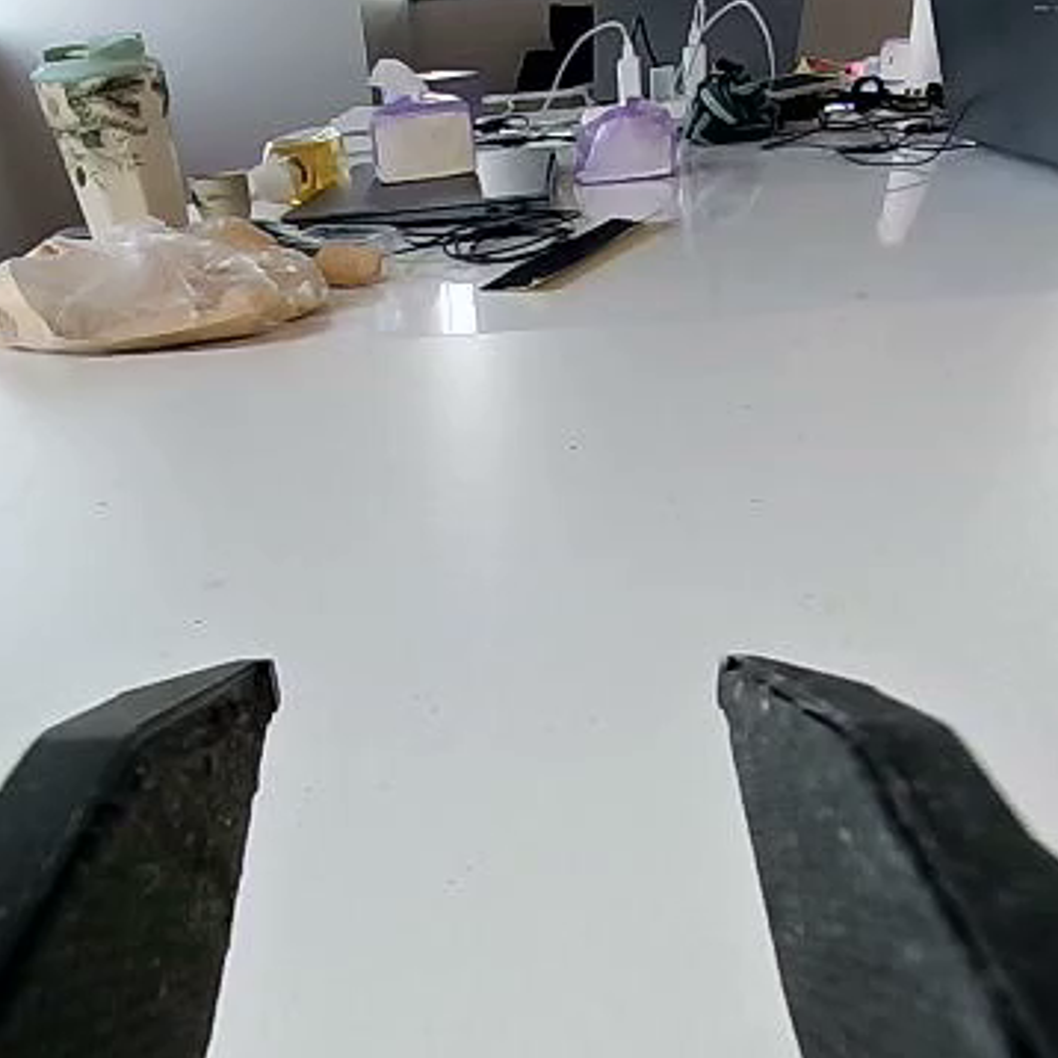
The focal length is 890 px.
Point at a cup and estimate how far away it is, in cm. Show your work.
Location: (113, 128)
Edge pixels: (60, 148), (170, 126)
Apparent size = sqrt((170 - 60)^2 + (148 - 126)^2) = 112 px
Real size: about 7.9 cm
Depth = focal length * real size / apparent size = 890 * 7.9 / 112 = 62.8 cm
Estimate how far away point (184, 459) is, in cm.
42.3
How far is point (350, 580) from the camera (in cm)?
31.6
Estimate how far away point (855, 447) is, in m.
0.36
